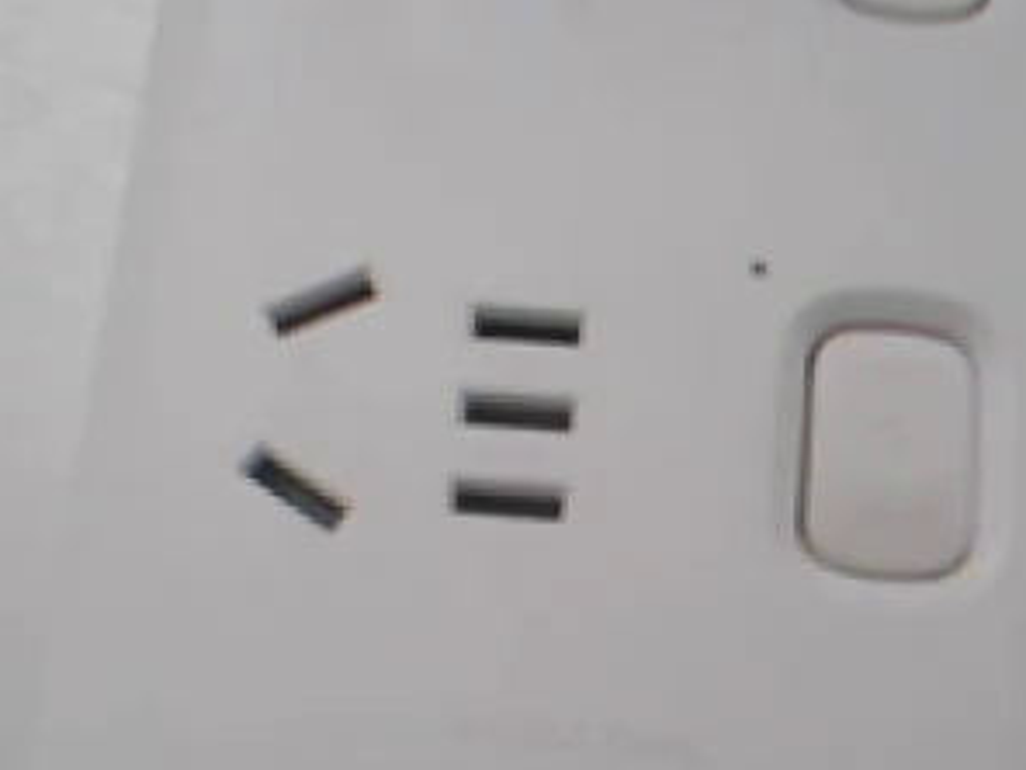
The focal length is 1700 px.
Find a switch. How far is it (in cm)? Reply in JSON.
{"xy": [885, 508], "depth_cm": 11.5}
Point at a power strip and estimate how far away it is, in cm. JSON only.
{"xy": [577, 764], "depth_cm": 11.0}
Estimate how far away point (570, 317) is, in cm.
12.1
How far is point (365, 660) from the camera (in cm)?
11.2
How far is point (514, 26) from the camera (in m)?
0.127
